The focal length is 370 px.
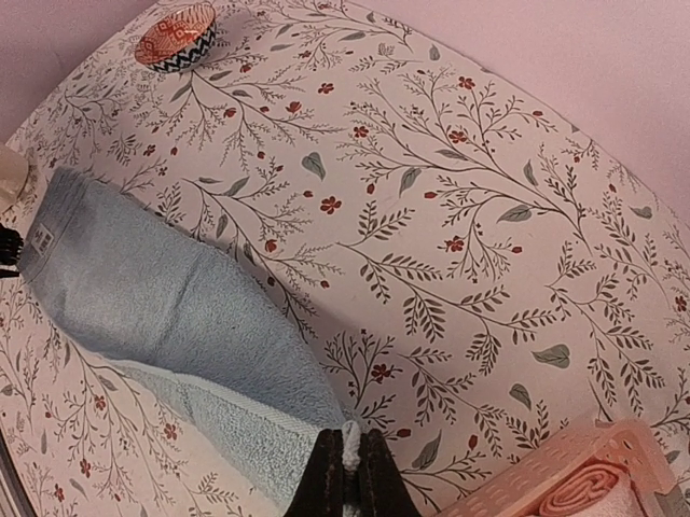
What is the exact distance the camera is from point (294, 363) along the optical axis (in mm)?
251

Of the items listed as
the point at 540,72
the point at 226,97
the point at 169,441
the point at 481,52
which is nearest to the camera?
the point at 169,441

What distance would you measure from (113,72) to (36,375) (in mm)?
459

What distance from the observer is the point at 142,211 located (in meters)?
0.34

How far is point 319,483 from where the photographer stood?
6.7cm

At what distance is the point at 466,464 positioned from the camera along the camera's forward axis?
0.22 meters

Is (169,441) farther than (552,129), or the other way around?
(552,129)

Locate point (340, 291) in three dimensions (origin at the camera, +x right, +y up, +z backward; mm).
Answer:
(-5, -27, -280)

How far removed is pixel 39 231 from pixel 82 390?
0.22 metres

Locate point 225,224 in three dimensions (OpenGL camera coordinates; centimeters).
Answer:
(-10.8, 2.8, -31.7)

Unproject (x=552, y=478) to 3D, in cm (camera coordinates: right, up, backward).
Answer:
(10.5, -11.4, -14.3)

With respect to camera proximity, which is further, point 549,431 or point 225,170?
point 225,170

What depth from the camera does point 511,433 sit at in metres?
0.22

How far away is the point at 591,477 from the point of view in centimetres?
16.5

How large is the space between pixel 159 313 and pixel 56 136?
40.3cm

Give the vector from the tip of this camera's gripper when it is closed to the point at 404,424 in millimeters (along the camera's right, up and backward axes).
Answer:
(40, -67, -145)

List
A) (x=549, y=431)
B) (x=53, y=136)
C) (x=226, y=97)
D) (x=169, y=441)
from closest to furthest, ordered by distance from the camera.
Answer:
(x=549, y=431), (x=169, y=441), (x=226, y=97), (x=53, y=136)

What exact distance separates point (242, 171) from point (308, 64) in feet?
0.51

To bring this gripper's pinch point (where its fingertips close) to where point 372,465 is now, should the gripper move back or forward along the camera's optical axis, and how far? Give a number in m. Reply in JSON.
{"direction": "back", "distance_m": 0.021}

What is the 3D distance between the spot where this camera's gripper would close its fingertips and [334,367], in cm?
17.0

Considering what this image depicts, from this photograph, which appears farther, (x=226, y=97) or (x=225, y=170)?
(x=226, y=97)

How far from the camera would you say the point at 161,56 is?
0.41 meters

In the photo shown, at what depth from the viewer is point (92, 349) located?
293 millimetres

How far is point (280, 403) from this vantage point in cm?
24.4

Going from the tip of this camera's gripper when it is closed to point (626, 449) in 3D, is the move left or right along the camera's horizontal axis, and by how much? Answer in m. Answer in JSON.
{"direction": "right", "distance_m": 0.159}

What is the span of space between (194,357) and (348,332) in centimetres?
12.6

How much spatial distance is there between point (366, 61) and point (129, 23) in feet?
1.70
